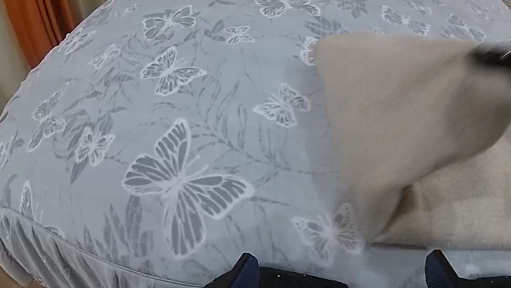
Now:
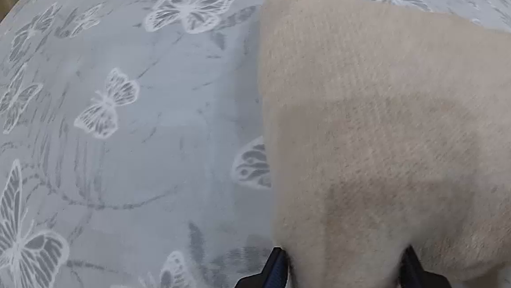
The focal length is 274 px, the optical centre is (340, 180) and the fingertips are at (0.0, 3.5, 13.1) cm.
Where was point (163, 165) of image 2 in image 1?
[336, 154]
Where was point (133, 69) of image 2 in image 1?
[302, 89]
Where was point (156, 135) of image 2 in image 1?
[329, 136]
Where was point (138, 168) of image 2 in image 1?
[318, 151]
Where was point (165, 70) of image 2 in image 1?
[328, 96]
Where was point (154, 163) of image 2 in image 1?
[329, 151]
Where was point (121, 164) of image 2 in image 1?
[304, 146]
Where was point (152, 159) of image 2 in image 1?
[328, 148]
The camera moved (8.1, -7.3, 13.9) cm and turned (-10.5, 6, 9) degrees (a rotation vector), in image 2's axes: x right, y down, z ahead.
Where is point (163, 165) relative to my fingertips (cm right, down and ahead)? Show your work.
Same point in image 1: (336, 154)
Lens distortion: too large to triangulate
Estimated depth ≈ 16.1 cm
Right of the camera ≈ -12.2 cm
Down from the camera ≈ -1.0 cm
From the fingertips = (right, down, depth) − fingertips = (-12.2, -1.0, 16.1) − (0.0, 3.5, 13.1) = (-12.2, -4.5, 3.0) cm
Would closing now pinch that exact spot? no
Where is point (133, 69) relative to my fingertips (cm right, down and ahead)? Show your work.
Same point in image 1: (302, 89)
Lens distortion: too large to triangulate
Estimated depth ≈ 18.0 cm
Right of the camera ≈ -18.6 cm
Down from the camera ≈ -10.0 cm
From the fingertips = (right, down, depth) − fingertips = (-18.6, -10.0, 18.0) − (0.0, 3.5, 13.1) = (-18.6, -13.5, 4.9) cm
Would closing now pinch that exact spot? no
